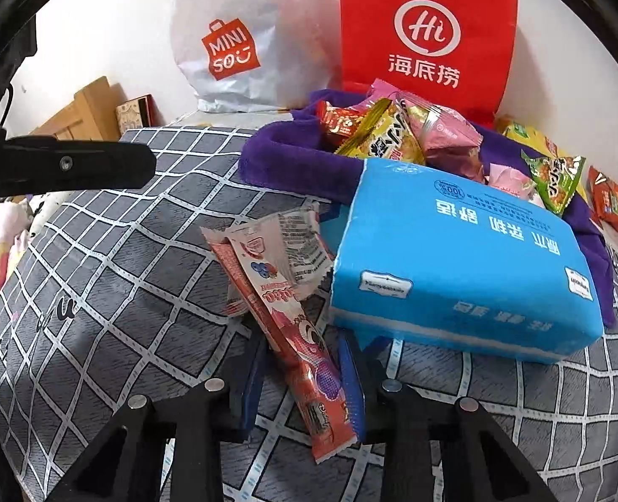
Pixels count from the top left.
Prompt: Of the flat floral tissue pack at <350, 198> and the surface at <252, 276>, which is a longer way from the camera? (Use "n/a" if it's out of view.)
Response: n/a

Prompt: Can the camera see the blue tissue pack right now? Reply YES or NO.
Response: YES.

Prompt: Where in the image do you see the long red snack packet, and how far from the camera (in centimetres)? (Use "n/a" if it's out of view.)
Response: <298, 345>, 9.6cm

Prompt: What's the camera depth reading for the checked bedspread at <99, 279>? (Use "n/a" if it's out of view.)
Response: Approximately 14.9cm.

